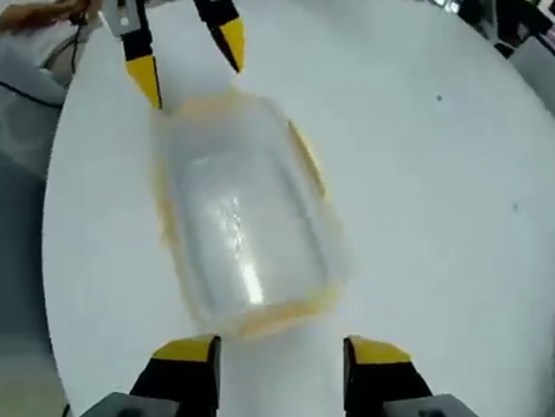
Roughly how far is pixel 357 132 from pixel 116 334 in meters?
0.327

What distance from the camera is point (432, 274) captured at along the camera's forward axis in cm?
22.5

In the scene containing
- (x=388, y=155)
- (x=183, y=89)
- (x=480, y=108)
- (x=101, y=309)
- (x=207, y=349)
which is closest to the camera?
(x=207, y=349)

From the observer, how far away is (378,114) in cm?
30.8

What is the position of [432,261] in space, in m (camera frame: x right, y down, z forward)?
(0.155, 0.052, 0.230)

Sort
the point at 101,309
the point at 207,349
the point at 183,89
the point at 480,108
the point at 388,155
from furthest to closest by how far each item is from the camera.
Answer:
the point at 480,108
the point at 183,89
the point at 388,155
the point at 101,309
the point at 207,349

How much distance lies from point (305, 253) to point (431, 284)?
0.427 ft

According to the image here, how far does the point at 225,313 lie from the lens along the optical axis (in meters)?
0.203

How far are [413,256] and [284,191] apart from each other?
0.142m

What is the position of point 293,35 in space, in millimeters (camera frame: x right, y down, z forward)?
(26, -293, 382)

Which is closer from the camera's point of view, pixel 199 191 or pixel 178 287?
pixel 178 287

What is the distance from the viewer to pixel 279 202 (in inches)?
9.74

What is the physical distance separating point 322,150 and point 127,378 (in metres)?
0.296

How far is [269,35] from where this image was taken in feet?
1.239

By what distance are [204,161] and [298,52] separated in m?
0.239

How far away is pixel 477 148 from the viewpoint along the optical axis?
0.306 meters

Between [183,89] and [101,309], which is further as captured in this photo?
[183,89]

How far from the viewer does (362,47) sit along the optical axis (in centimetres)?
38.3

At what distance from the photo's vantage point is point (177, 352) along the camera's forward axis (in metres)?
0.083

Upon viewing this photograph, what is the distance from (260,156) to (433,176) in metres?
0.202

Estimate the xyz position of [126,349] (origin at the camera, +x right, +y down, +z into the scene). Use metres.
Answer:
(-0.133, 0.122, 0.181)

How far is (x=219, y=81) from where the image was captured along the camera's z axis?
318 mm

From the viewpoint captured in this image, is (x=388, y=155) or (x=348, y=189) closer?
(x=348, y=189)
